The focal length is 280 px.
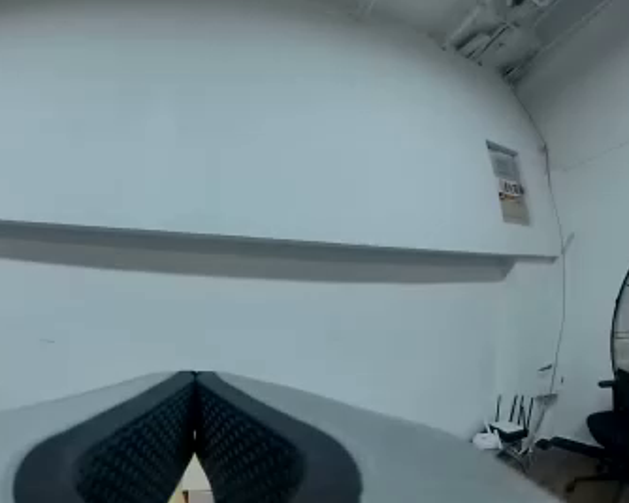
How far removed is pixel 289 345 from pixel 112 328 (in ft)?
2.569

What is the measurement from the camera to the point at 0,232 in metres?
0.760

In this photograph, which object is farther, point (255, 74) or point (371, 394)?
point (371, 394)

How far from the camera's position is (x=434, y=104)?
1680 millimetres

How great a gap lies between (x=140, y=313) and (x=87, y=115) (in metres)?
0.912

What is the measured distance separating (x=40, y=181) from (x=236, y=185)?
832 millimetres

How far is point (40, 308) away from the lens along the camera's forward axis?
2.711ft

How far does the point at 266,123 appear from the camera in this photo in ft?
3.931

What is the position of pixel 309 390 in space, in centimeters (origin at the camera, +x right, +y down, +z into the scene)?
(0.7, 63.9, 129.0)

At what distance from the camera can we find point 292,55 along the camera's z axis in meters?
1.326

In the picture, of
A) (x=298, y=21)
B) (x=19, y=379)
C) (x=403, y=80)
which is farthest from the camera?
(x=403, y=80)

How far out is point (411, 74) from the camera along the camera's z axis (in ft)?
5.439

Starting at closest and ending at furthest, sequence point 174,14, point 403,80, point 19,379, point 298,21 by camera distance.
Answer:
point 19,379 < point 174,14 < point 298,21 < point 403,80

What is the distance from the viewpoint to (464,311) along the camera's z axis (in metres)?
1.717

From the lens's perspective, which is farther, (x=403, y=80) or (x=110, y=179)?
(x=403, y=80)

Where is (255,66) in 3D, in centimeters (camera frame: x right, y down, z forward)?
(-23.1, -90.0, 122.5)

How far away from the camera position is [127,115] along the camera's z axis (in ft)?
3.080

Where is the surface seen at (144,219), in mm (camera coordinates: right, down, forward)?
(-629, -120, 929)

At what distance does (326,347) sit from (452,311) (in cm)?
80.8

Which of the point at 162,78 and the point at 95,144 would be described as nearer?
the point at 95,144

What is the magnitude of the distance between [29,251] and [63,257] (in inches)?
7.08

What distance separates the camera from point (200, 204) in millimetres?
1030

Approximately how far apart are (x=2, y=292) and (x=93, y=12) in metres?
1.572
